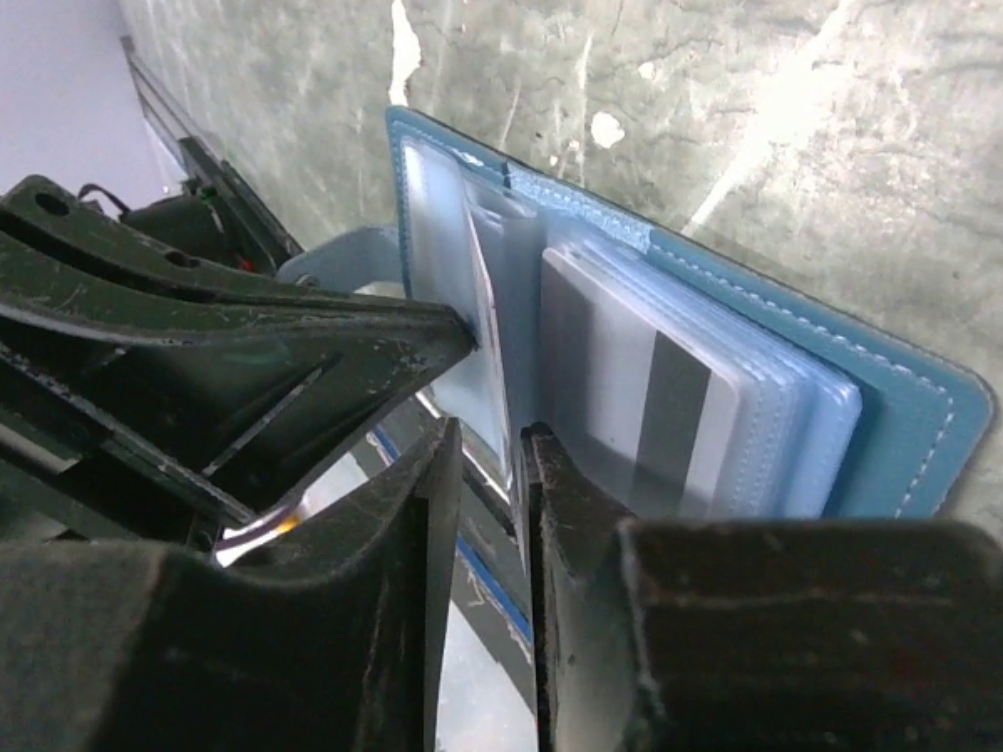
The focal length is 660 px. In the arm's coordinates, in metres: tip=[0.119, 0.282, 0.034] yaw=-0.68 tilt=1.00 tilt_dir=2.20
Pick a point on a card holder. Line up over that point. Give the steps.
Card holder: at (926, 407)
Where the gripper would land: (550, 404)
Gap right in the image ≈ 0.068 m
Gap up in the image ≈ 0.046 m
Image right, in the arm's axes = (cos(yaw), sin(yaw)) = (cos(-0.68), sin(-0.68)) = (0.778, -0.629)
Image up, in the arm's axes = (-sin(yaw), cos(yaw)) = (0.629, 0.778)
Move = gap right * image right + gap up * image up = 0.068 * (0.778, -0.629) + 0.046 * (0.629, 0.778) = (0.082, -0.007) m
New position = tip + move = (0.119, 0.282) + (0.082, -0.007) = (0.201, 0.275) m
Length of the move = sqrt(0.082^2 + (-0.007)^2) = 0.082 m
Lined up to begin with (within 0.02 m)? 0.082 >= 0.02, so no
